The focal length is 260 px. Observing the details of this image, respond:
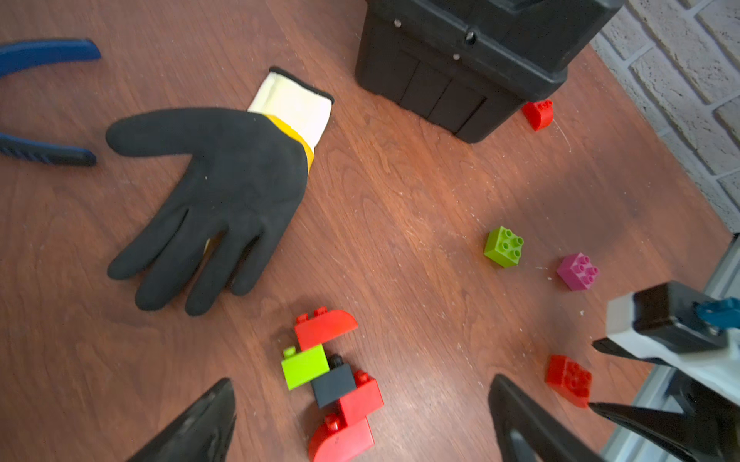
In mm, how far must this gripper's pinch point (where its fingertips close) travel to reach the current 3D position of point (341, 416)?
134

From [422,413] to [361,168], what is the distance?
238mm

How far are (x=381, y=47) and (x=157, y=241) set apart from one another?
267mm

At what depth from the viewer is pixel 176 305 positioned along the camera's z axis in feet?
0.68

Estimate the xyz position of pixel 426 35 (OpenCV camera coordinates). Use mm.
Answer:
(57, -176, 240)

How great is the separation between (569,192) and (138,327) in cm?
52.5

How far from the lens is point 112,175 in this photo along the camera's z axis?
22.0cm

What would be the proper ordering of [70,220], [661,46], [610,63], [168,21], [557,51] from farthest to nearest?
[610,63] → [661,46] → [168,21] → [557,51] → [70,220]

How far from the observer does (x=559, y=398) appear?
10.97 inches

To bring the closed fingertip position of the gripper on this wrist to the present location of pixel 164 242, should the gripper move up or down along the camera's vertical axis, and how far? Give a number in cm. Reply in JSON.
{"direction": "up", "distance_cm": 4.7}

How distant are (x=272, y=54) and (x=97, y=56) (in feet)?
0.52

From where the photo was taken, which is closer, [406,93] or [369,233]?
[369,233]

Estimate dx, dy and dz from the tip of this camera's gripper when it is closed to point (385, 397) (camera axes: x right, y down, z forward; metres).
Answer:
(0.019, 0.085, 0.139)

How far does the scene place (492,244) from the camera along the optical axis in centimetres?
29.8

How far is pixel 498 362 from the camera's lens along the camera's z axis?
272mm

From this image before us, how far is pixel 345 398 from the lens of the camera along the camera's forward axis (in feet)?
0.64

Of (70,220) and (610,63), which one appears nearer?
(70,220)

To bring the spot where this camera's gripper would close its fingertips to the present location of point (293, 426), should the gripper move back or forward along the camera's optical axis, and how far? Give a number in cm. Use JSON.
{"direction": "forward", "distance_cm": 11.3}

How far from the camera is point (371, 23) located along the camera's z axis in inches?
9.96

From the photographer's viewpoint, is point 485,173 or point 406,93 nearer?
point 406,93

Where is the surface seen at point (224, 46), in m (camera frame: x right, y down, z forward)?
(-0.155, -0.199, 0.287)

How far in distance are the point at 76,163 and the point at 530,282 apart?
456 mm

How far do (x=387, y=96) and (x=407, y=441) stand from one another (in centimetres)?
34.7

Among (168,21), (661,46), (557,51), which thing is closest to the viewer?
(557,51)

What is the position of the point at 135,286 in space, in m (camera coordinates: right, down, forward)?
(-0.180, 0.035, 0.203)

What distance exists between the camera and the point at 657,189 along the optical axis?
0.45 meters

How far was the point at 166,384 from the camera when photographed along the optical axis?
0.629ft
